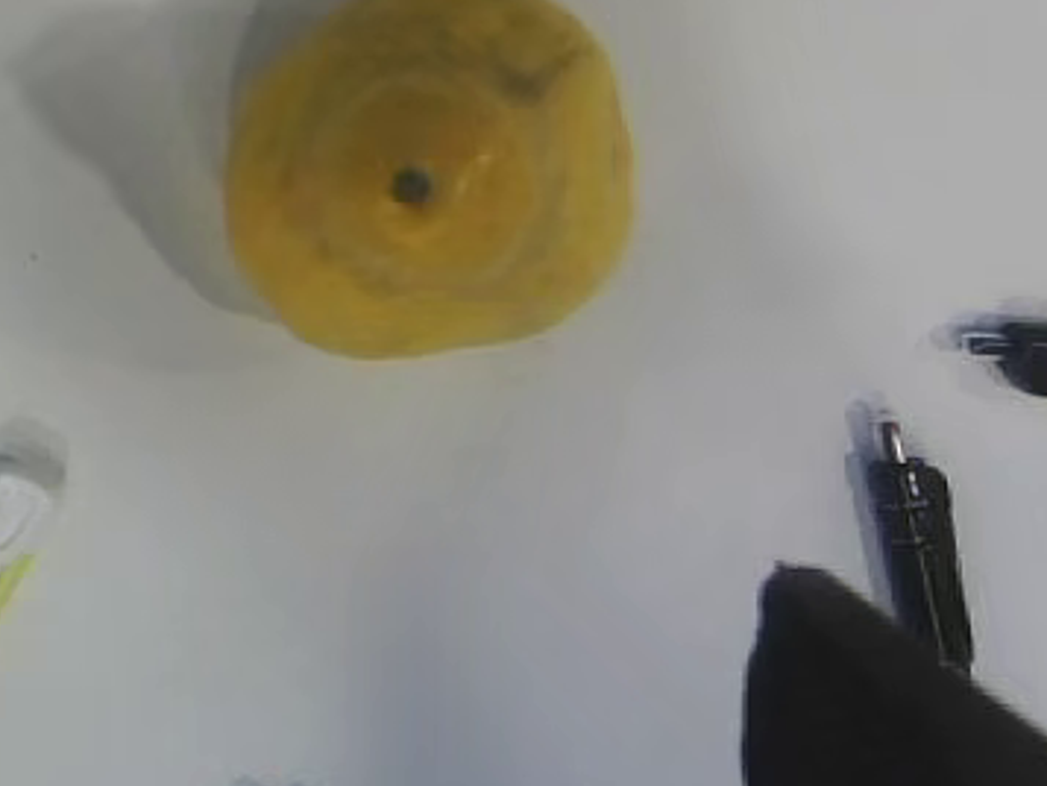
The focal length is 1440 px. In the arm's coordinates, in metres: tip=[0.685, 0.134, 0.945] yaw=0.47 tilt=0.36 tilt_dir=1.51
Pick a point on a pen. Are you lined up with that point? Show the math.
Pen: at (910, 497)
Spot straight below the gripper: (186, 410)
Error right in the image ≈ 0.151 m
Error up in the image ≈ -0.020 m
Image right, in the arm's axes = (cos(yaw), sin(yaw)) = (cos(0.47), sin(0.47)) = (0.892, 0.453)
Image up, in the arm's axes = (-sin(yaw), cos(yaw)) = (-0.453, 0.892)
Move = error right × image right + error up × image up = 0.151 × (0.892, 0.453) + (-0.020) × (-0.453, 0.892) = (0.144, 0.051) m
Goal = tip + move = (0.685, 0.134) + (0.144, 0.051) = (0.829, 0.185) m
Length of the move = √(0.144² + 0.051²) = 0.153 m
Lined up (within 0.02 m)? 0.153 ≥ 0.02, so no
